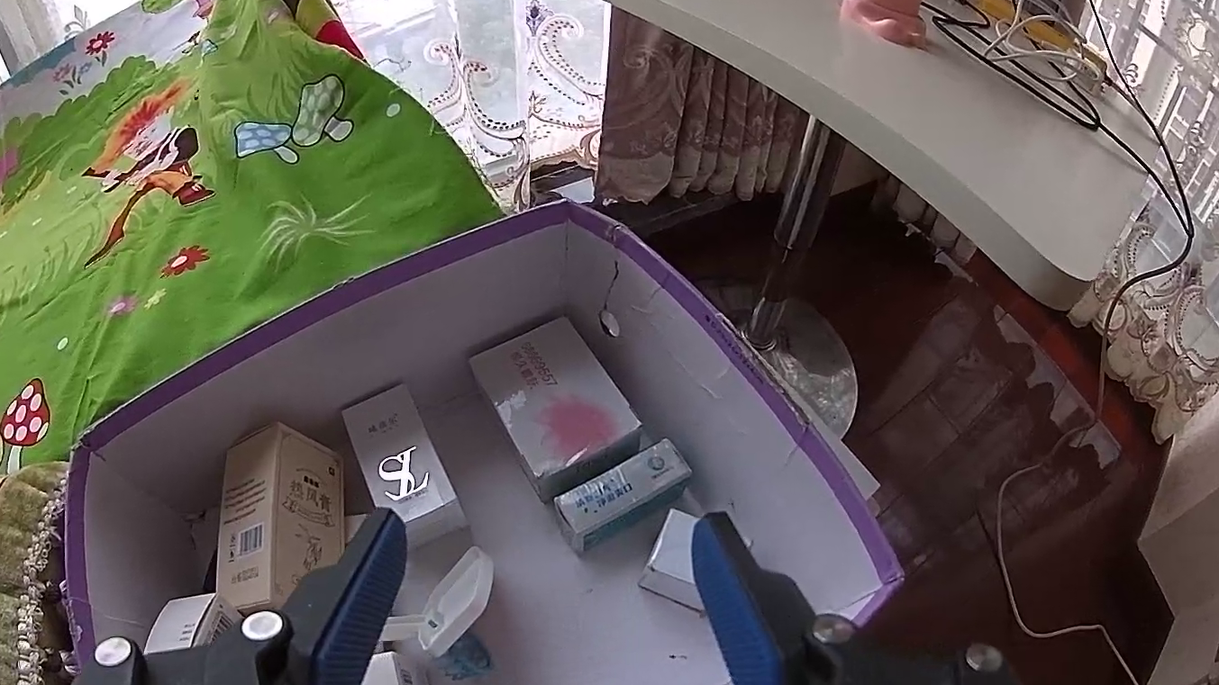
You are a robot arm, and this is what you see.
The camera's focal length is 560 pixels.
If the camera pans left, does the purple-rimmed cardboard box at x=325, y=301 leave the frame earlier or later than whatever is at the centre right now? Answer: later
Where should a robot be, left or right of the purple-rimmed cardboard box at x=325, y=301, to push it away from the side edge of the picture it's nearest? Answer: left
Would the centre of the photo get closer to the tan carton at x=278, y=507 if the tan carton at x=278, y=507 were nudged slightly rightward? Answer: yes
